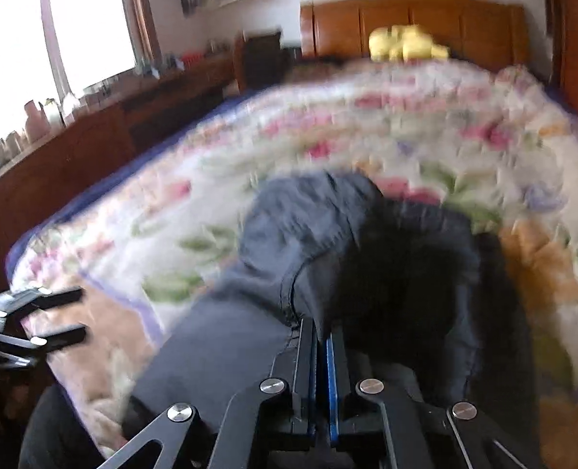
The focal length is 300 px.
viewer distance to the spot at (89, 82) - 129.5 centimetres
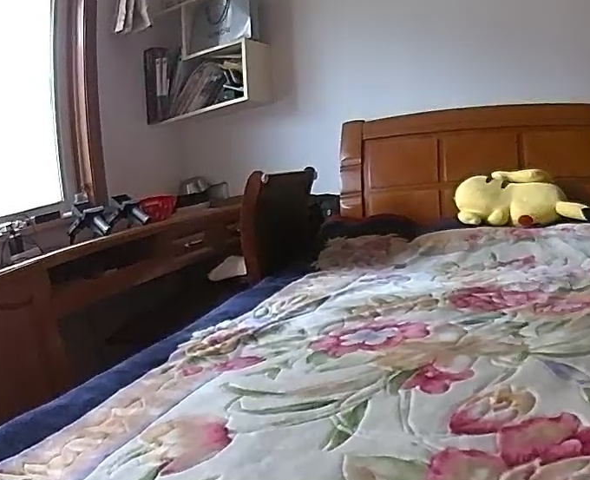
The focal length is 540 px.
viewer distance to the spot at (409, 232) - 179.8 centimetres
